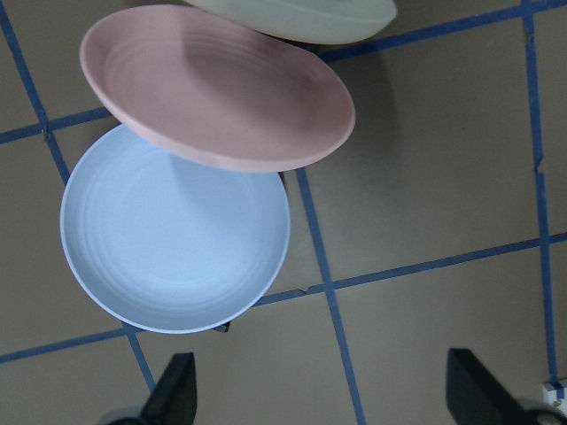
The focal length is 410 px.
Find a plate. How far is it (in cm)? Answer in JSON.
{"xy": [175, 241], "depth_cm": 41.5}
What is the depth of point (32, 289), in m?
0.460
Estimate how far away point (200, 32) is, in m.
0.341
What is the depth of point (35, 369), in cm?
49.0
